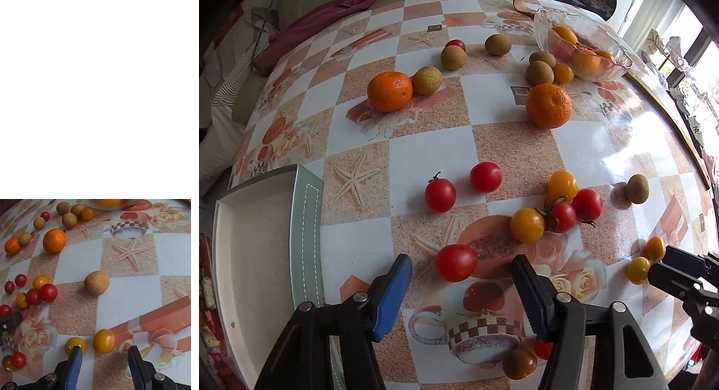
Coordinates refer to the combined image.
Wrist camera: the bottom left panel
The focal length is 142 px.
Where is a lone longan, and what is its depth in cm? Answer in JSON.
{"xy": [96, 283], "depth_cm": 13.3}
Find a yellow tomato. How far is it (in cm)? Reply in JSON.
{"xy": [104, 341], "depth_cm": 12.4}
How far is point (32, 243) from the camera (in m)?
0.221
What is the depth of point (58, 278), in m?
0.175
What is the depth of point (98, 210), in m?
0.190
